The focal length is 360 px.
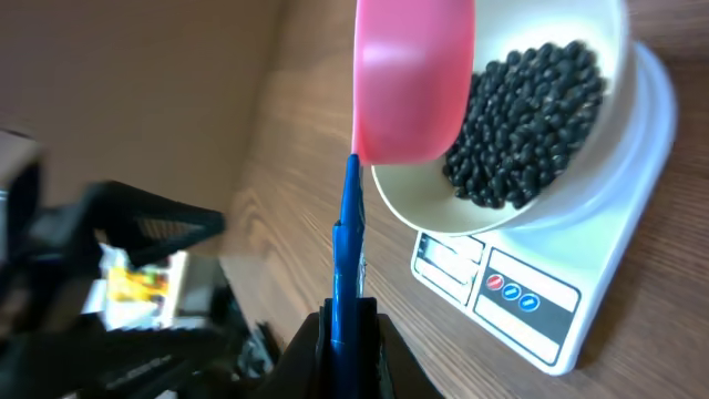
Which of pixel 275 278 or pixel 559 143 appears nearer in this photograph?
pixel 559 143

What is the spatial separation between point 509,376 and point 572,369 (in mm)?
48

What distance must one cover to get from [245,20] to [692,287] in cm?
89.7

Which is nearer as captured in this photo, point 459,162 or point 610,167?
point 610,167

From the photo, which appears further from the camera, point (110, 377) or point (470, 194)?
point (470, 194)

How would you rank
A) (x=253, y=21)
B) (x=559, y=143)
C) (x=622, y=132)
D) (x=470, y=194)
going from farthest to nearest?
(x=253, y=21), (x=470, y=194), (x=559, y=143), (x=622, y=132)

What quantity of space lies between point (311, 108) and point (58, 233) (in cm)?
47.2

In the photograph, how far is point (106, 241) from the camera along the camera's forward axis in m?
0.24

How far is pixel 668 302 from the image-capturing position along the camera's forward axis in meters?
0.20

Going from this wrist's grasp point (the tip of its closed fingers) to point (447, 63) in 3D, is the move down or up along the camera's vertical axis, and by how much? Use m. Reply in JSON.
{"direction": "up", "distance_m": 0.077}

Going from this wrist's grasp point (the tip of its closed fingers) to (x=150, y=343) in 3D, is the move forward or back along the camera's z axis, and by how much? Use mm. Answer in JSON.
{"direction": "forward", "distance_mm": 61}

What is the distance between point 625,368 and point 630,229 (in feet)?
0.27

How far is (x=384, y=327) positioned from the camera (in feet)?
0.27

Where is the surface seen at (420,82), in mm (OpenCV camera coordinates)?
(22, -37, 115)

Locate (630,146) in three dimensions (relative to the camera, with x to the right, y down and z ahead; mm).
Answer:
(151, -28, 191)

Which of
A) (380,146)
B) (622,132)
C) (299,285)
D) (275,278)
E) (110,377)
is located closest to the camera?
(380,146)

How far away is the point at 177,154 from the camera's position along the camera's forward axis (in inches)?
33.76

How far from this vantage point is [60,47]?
686 millimetres

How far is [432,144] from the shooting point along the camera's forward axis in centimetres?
12.6

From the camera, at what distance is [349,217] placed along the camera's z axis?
88 mm

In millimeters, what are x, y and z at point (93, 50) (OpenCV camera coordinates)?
(-515, -297, 712)

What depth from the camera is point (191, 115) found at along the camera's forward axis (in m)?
0.84

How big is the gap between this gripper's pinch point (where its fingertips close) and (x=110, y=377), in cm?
12.6

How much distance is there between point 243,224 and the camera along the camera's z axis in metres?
0.85

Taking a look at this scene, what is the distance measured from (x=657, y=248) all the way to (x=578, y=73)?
0.11 m

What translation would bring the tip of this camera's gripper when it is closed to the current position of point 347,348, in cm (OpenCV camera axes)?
(-0.1, -0.4, -2.0)

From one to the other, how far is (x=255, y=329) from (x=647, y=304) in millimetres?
567
